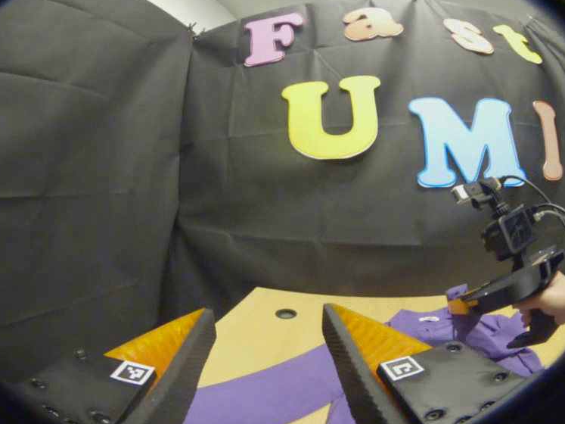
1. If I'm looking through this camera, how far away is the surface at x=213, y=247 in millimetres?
Approximately 975 mm.
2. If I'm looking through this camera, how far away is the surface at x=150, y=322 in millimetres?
Approximately 855 mm.
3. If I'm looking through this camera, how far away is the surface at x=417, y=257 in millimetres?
Approximately 676 mm.
